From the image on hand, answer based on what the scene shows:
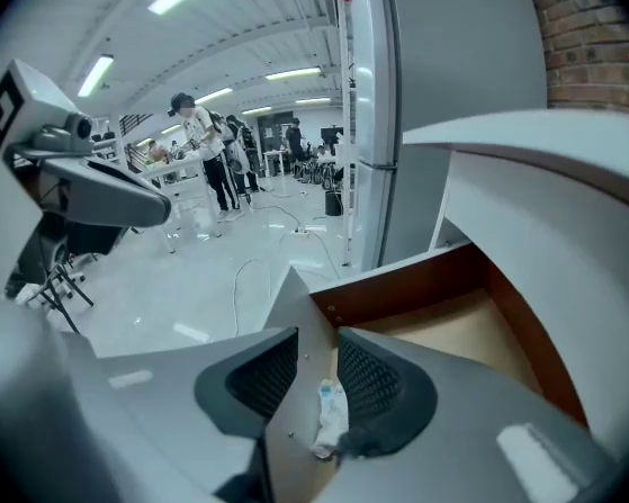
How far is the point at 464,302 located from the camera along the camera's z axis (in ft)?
0.694

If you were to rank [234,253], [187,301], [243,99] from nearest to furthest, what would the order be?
[187,301] → [234,253] → [243,99]

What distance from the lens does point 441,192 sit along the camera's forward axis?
1.112 ft

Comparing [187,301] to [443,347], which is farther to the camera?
[187,301]

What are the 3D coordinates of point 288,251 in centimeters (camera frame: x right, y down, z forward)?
(-20.3, 0.1, 132.5)

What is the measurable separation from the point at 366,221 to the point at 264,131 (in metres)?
4.515

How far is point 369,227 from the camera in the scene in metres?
0.423

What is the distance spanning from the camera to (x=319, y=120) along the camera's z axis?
138.74 inches

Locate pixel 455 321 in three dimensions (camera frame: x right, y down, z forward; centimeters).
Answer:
(21.0, 10.7, 20.1)

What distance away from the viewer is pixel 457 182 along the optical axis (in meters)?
0.147

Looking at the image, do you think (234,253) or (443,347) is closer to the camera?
(443,347)

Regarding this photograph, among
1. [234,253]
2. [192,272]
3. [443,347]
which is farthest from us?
[234,253]

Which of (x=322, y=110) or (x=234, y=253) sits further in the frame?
(x=322, y=110)

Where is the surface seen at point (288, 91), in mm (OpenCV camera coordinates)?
(-641, -3768, 3077)

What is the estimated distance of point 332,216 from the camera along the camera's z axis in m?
1.874

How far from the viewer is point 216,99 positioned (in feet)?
9.459

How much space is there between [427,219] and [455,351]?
320 millimetres

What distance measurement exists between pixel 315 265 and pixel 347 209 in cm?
44.1

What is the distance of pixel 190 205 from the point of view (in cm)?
256.3

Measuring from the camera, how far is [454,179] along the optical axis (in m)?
0.153

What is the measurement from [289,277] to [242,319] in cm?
73.1

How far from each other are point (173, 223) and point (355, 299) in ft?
9.187

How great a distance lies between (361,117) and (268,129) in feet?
14.024
